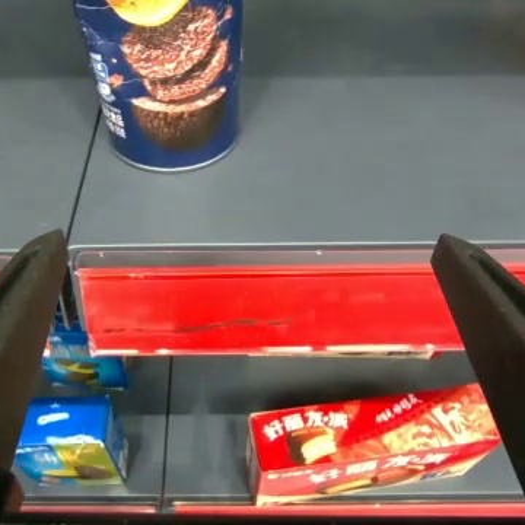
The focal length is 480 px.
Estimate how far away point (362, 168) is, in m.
0.240
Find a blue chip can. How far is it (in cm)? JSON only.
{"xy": [165, 43], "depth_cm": 19.5}
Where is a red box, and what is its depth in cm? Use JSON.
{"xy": [330, 449], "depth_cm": 45.1}
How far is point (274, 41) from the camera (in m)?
0.321
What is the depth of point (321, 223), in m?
0.217
